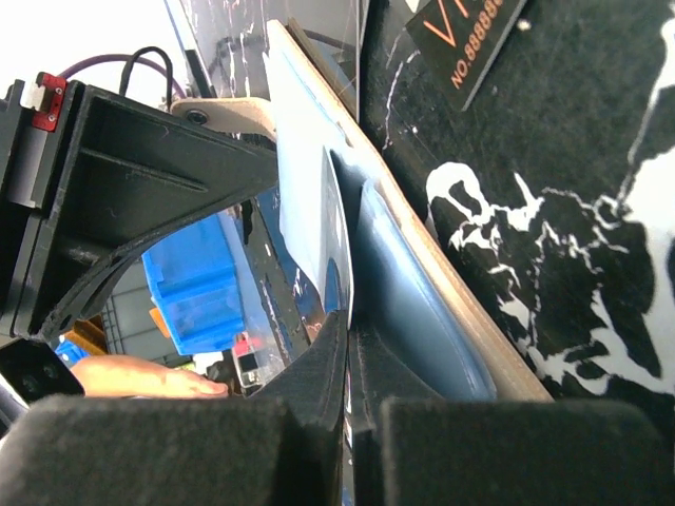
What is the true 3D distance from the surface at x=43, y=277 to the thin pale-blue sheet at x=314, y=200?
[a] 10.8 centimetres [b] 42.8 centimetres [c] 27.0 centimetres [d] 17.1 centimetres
a
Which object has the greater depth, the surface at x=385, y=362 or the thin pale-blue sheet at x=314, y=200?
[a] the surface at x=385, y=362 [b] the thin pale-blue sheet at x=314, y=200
b
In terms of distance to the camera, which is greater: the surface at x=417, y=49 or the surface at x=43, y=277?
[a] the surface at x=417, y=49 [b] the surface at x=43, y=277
b
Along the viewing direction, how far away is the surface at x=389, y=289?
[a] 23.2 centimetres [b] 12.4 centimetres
b
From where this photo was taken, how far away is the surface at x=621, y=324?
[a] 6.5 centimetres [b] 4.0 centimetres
a
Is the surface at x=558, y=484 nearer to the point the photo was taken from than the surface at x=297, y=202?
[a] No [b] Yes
b
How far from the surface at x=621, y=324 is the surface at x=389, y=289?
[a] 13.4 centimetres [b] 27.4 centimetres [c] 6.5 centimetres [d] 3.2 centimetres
c
